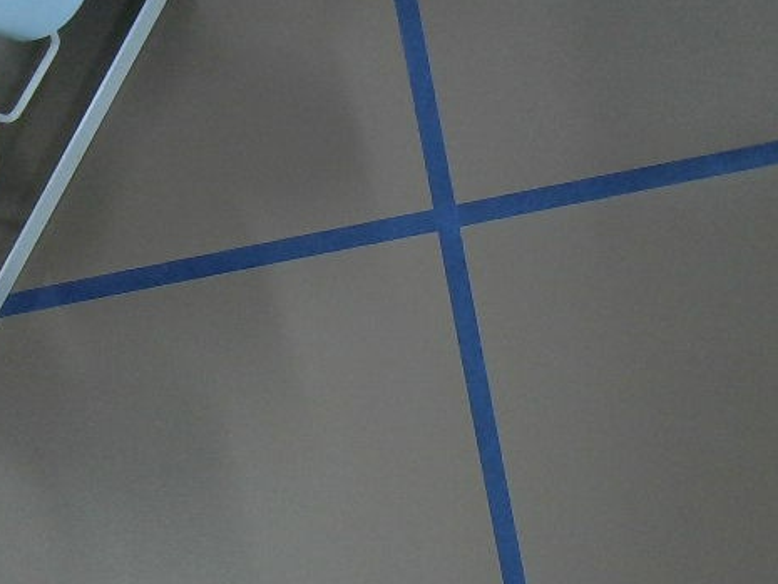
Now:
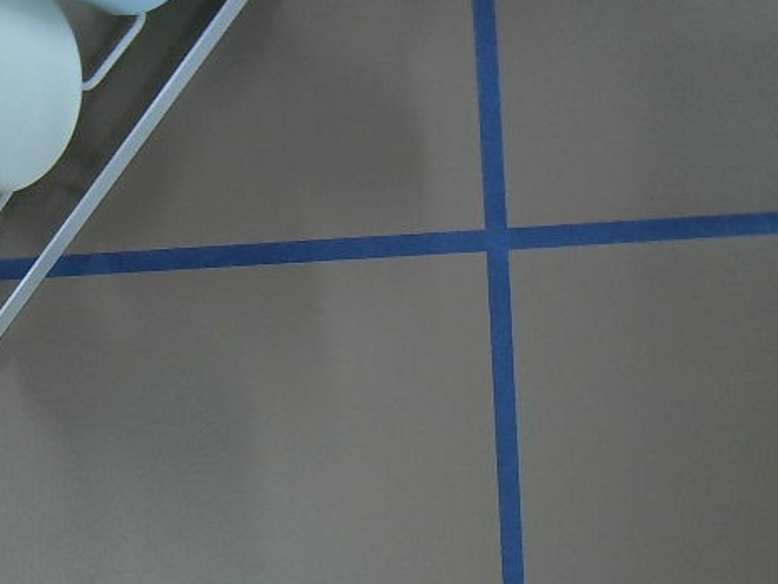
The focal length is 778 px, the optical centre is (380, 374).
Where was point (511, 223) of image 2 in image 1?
[458, 199]
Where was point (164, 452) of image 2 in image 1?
[141, 478]
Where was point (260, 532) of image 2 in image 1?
[249, 546]
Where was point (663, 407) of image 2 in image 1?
[637, 364]
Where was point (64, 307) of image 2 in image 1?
[19, 345]
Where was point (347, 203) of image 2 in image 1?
[290, 201]
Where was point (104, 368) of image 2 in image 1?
[69, 402]
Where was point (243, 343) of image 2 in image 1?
[205, 357]
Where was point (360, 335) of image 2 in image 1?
[322, 333]
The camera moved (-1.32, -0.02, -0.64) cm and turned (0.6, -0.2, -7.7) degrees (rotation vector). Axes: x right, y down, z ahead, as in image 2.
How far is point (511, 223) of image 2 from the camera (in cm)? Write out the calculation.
Same point in image 1: (458, 199)
Lens distortion: small
Corrected for the turn = (458, 199) rotated by (-0.6, 0.2, 7.7) degrees = (483, 220)
Parallax in x = 483 − 511 = -28 px
Pixels from centre = 483 − 380 = 103 px
Depth = (focal length × move right − pixels from centre × move ahead) / parallax = (778 × (-1.32) − 103 × (-0.64)) / (-28) = (-1026.96 − (-65.92)) / (-28) = -961.04 / (-28) = 34.3 cm
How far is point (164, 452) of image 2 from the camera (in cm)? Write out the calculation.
Same point in image 1: (141, 478)
Lens distortion: small
Corrected for the turn = (141, 478) rotated by (-0.6, 0.2, 7.7) degrees = (131, 453)
Parallax in x = 131 − 164 = -33 px
Pixels from centre = 131 − 380 = -249 px
Depth = (focal length × move right − pixels from centre × move ahead) / parallax = (778 × (-1.32) − (-249) × (-0.64)) / (-33) = (-1026.96 − 159.36) / (-33) = -1186.32 / (-33) = 35.9 cm
